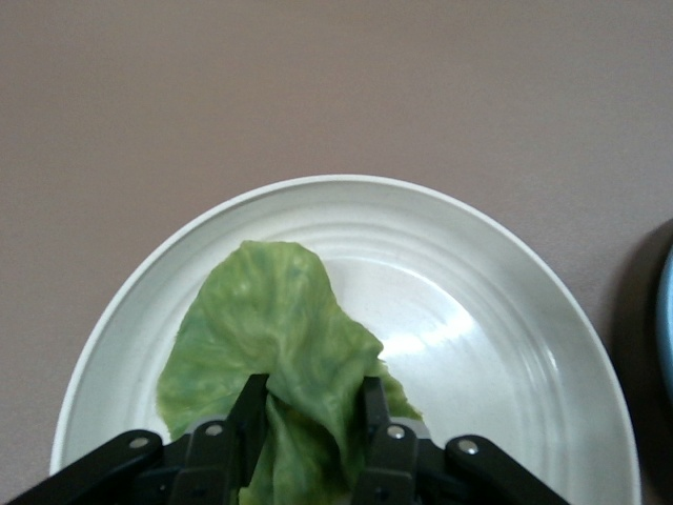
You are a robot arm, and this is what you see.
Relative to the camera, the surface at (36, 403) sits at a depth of 16.2 cm.
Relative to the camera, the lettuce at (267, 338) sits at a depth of 14.2 cm.
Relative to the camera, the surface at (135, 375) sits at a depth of 15.9 cm.
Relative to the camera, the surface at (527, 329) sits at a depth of 16.9 cm.
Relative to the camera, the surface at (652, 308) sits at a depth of 18.6 cm.
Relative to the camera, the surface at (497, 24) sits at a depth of 25.0 cm.
